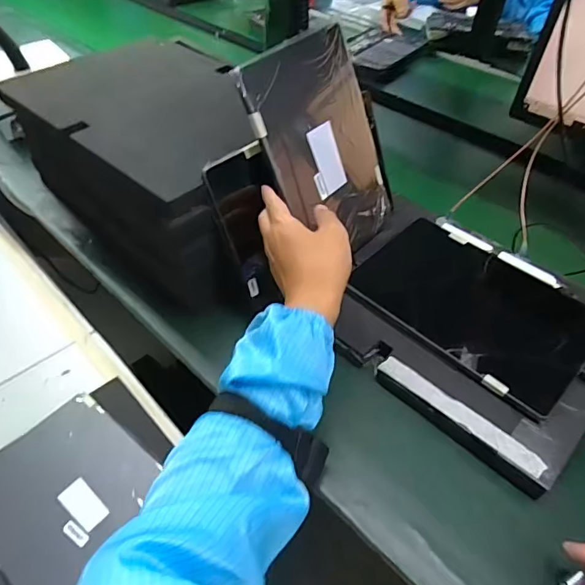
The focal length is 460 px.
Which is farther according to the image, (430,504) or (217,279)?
(217,279)

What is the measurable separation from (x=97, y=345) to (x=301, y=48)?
48.5 cm

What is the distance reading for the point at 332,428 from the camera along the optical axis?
47.1 cm

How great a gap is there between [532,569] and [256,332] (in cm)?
29.8

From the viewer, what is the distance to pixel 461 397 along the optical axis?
47.3cm

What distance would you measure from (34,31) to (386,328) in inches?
45.33

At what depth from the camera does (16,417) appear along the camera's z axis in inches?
23.83

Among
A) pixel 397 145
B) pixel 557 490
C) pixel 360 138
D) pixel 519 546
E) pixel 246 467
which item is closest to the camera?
pixel 246 467

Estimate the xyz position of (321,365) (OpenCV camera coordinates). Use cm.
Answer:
(2.3, 6.0, 37.9)

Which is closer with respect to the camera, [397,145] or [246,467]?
[246,467]

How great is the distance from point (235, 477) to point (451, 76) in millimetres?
1121

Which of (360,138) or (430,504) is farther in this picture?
(360,138)

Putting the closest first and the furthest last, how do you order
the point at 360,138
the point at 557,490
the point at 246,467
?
the point at 246,467
the point at 557,490
the point at 360,138

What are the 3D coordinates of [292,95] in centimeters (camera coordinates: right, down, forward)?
(0.0, -20.3, 47.7)

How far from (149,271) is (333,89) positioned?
308 mm

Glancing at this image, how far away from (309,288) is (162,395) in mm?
595

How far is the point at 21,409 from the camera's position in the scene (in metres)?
0.612

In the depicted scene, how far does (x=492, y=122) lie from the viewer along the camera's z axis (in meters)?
1.113

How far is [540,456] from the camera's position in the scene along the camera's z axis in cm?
42.7

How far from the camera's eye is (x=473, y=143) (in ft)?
3.034

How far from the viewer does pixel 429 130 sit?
95.9 cm

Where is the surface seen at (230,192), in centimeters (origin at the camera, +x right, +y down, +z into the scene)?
(-6.5, -10.5, 48.5)

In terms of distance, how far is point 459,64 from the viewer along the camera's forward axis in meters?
1.100
